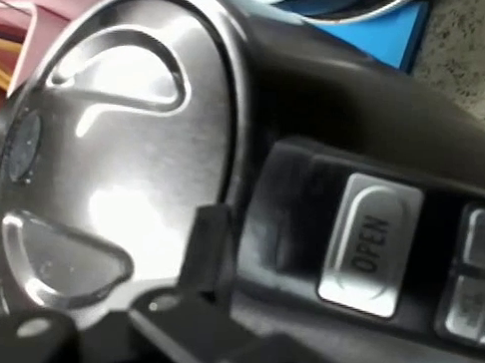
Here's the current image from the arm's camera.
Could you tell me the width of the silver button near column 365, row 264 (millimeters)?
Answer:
About 18 mm
